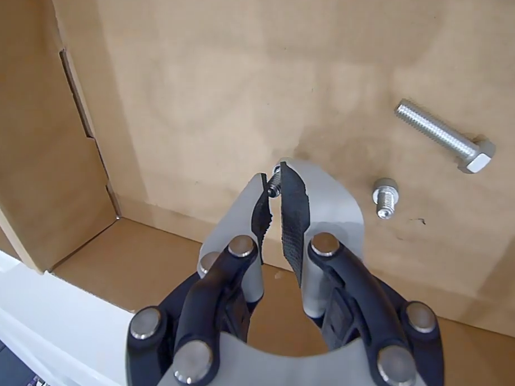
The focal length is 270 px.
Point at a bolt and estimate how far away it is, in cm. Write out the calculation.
Location: (474, 158)
Edges: (401, 119), (488, 162)
Size in pixels = √((488 - 401)² + (162 - 119)²) = 97 px
Actual size ≈ 3.7 cm
Distance from the camera = focal length × actual size / size in pixels = 270 × 3.7 / 97 = 10.3 cm
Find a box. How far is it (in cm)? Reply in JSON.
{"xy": [143, 51], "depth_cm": 13.9}
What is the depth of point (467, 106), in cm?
10.1
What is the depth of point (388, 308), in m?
0.069
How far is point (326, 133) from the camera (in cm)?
12.7
